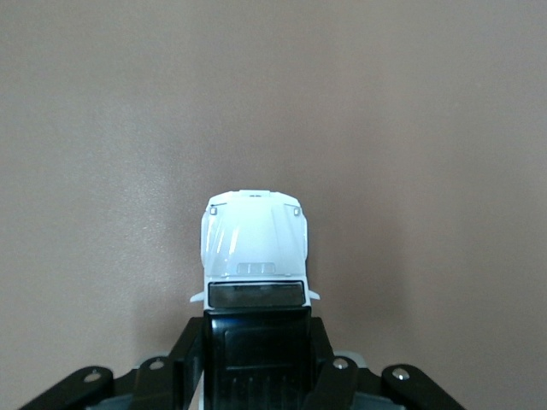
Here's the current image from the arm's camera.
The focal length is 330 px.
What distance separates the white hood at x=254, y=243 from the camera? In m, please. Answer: Somewhere near 0.147 meters.
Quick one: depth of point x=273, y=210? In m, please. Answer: Close to 0.152 meters.
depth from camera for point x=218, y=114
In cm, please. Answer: About 18.5 centimeters.
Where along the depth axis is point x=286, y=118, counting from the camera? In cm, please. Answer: It's about 19.0 centimeters away.
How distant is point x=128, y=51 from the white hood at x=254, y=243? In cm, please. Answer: Straight line: 13.0 centimeters.
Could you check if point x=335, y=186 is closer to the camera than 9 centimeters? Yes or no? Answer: No.
